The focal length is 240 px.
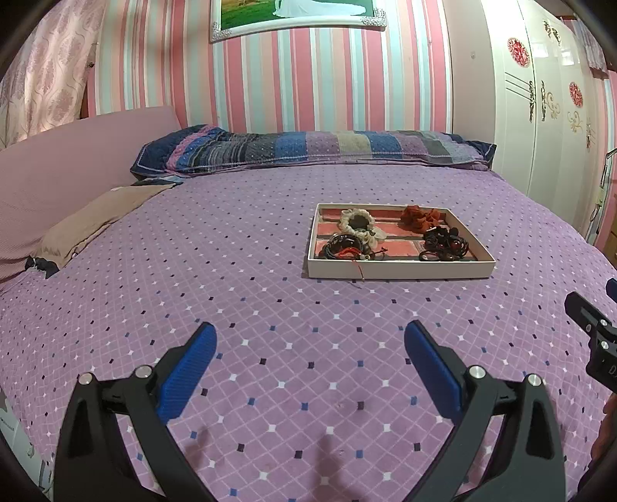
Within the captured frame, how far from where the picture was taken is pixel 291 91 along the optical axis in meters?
1.480

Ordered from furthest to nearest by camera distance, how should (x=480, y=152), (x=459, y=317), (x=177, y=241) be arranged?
(x=480, y=152)
(x=177, y=241)
(x=459, y=317)

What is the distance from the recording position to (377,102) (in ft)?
4.831

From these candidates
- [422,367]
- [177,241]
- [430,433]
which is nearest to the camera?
[422,367]

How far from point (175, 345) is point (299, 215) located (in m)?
0.413

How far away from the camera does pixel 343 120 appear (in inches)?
62.07

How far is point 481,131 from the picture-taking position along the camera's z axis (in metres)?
1.094

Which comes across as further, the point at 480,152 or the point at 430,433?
the point at 480,152

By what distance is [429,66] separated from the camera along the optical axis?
123.6cm

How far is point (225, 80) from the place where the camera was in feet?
4.680

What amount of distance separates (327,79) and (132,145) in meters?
1.442

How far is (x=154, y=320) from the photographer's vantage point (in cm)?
28.6

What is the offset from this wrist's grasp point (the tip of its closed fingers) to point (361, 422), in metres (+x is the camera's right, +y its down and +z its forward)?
(0.049, 0.120, 0.044)

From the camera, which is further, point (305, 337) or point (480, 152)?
point (480, 152)

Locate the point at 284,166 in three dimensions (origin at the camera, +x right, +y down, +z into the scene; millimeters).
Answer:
(-124, -437, 1134)

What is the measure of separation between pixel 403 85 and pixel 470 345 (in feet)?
6.128

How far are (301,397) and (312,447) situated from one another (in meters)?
0.055

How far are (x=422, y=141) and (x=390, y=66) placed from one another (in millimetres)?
778

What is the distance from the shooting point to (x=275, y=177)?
946 mm

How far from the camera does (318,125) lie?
161.2cm

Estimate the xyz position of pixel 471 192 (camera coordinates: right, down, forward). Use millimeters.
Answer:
(624, -233, 734)

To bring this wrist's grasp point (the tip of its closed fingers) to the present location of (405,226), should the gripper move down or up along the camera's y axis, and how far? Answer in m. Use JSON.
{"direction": "up", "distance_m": 0.097}

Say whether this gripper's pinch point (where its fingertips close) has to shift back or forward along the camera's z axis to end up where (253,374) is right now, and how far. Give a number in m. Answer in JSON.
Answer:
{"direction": "forward", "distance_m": 0.094}

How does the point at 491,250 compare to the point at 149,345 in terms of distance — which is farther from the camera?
the point at 491,250

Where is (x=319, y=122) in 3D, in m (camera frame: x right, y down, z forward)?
(0.078, -0.985, 1.600)

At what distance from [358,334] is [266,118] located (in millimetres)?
1793

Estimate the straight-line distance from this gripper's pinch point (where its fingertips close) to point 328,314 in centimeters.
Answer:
17.8
